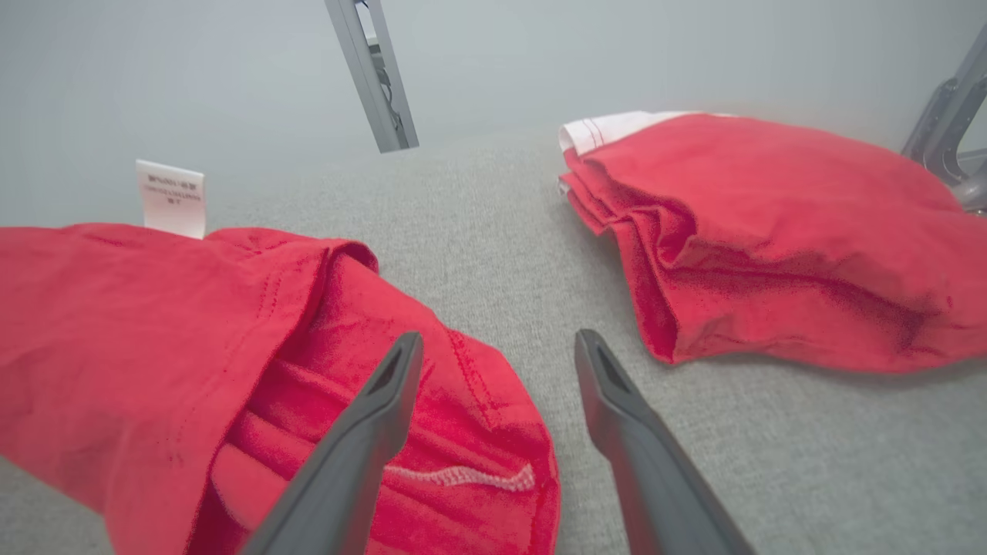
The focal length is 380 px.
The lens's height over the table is 5.2 in.
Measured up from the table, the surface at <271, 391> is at 0.8 in.
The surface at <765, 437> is 0.0 in above the table.
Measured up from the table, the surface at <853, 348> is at 0.6 in.
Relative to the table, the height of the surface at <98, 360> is 1.8 in.
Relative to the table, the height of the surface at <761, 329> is 0.8 in.
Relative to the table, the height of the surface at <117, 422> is 1.5 in.
